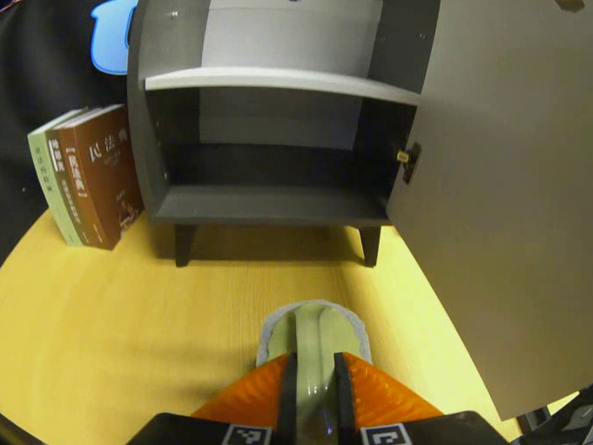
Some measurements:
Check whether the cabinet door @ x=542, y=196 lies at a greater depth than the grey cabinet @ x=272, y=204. No
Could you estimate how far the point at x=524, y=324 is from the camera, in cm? Estimated at 15.5 centimeters.
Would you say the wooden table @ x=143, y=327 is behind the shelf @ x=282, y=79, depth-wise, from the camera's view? Yes
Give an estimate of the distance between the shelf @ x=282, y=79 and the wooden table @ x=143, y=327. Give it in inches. Estimated: 16.1 inches.
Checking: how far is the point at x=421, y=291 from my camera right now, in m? Roughly 0.441 meters.
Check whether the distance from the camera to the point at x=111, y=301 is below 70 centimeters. Yes
